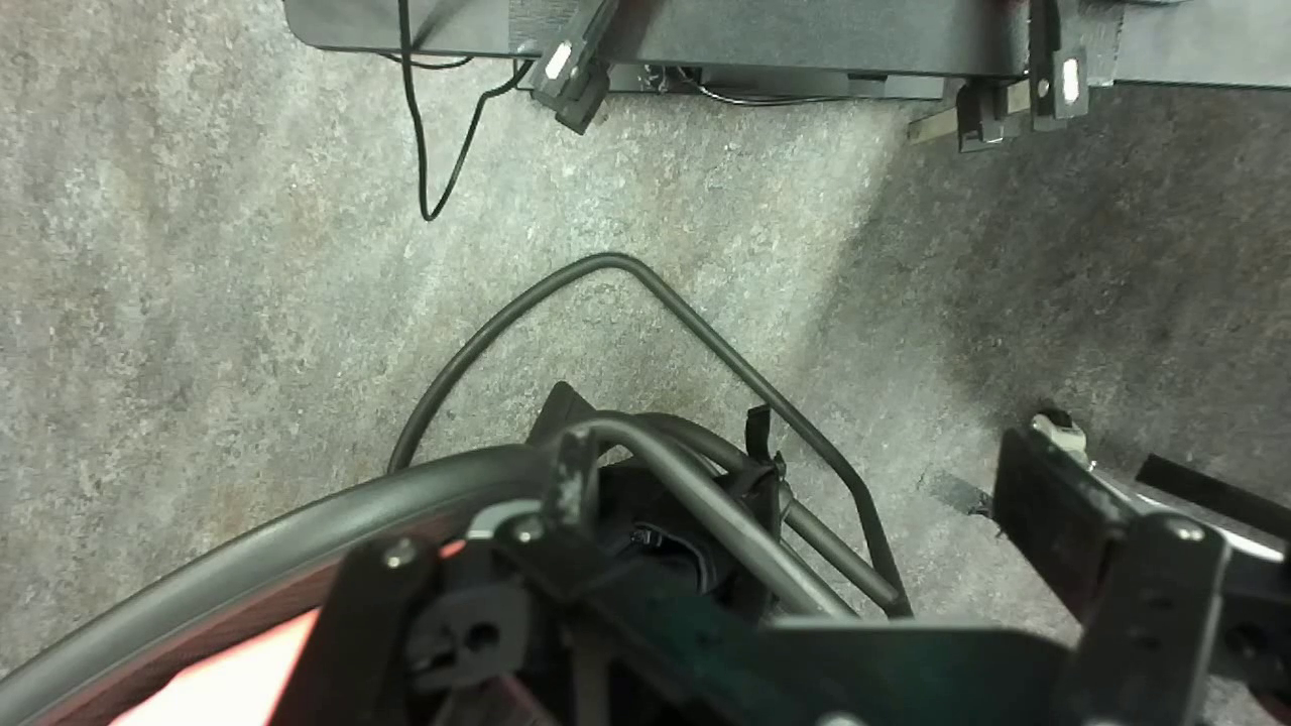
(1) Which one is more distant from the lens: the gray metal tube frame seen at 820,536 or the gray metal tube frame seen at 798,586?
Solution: the gray metal tube frame seen at 820,536
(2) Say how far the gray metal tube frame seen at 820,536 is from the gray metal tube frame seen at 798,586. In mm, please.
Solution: 203 mm
